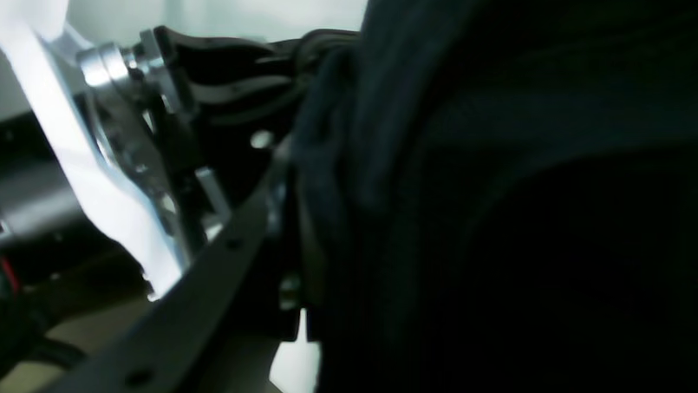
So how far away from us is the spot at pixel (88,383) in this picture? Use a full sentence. The distance from the camera to the spot at pixel (88,383) is 5.6 centimetres.
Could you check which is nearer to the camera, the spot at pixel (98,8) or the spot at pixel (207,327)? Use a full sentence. In the comparison between the spot at pixel (98,8) and the spot at pixel (207,327), the closer to the camera is the spot at pixel (207,327).
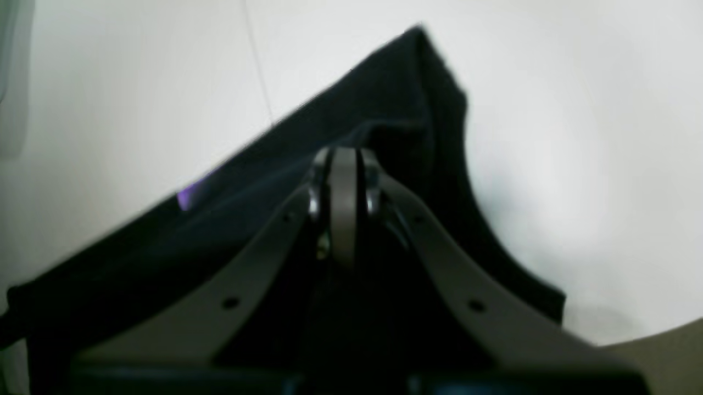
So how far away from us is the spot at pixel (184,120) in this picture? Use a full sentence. The distance from the camera to the spot at pixel (184,120) is 31.3 centimetres.
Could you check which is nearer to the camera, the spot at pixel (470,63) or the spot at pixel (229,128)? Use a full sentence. In the comparison between the spot at pixel (470,63) and the spot at pixel (229,128), the closer to the camera is the spot at pixel (470,63).
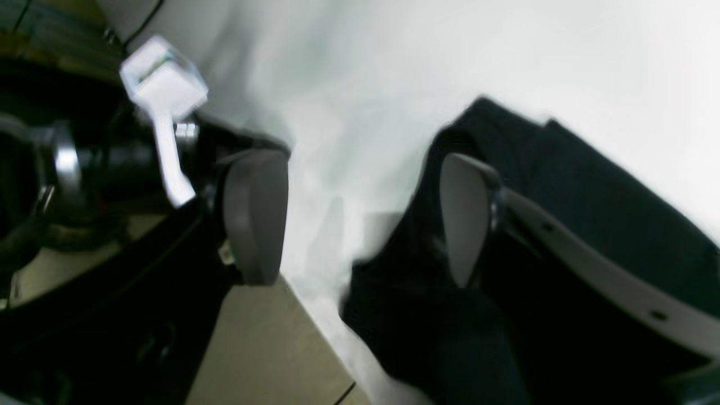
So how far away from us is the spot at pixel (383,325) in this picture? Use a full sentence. The distance from the camera to the spot at pixel (383,325) is 29.9 centimetres.
